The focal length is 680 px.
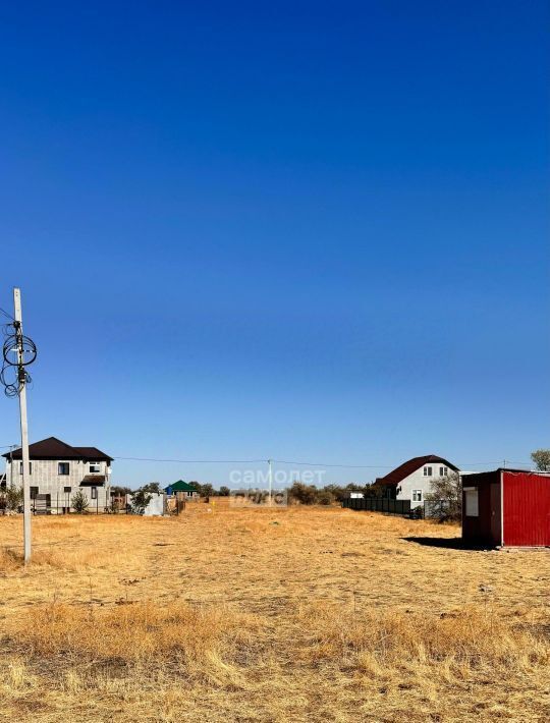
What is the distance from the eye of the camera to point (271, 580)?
19.3m

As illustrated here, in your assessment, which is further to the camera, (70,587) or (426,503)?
(426,503)

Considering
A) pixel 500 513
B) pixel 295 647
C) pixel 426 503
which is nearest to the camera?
pixel 295 647

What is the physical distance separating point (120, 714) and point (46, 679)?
1.99 m

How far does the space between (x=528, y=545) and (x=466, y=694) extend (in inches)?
920

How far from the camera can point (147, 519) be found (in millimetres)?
60750

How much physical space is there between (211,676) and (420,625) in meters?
4.67

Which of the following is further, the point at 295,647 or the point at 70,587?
the point at 70,587

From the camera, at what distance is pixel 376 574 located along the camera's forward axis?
20.5 m

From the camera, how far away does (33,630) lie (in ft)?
38.8

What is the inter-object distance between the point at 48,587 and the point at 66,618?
536 centimetres

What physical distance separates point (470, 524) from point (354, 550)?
748 centimetres

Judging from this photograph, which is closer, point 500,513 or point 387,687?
point 387,687

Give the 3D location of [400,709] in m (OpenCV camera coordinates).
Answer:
(1.45, 4.01, 7.86)

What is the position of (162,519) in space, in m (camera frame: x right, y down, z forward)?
(-10.09, 14.20, 61.16)

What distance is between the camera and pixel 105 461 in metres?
75.6

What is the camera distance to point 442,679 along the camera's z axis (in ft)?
29.3

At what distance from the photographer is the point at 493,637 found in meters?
11.0

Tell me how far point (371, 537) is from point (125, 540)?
43.3ft

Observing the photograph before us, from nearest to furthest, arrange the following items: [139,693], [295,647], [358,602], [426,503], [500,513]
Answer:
[139,693]
[295,647]
[358,602]
[500,513]
[426,503]

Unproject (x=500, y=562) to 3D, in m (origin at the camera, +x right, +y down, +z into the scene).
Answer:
(8.19, 7.30, 24.75)

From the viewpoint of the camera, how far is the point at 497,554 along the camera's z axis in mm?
27891

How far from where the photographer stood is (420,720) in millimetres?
7445
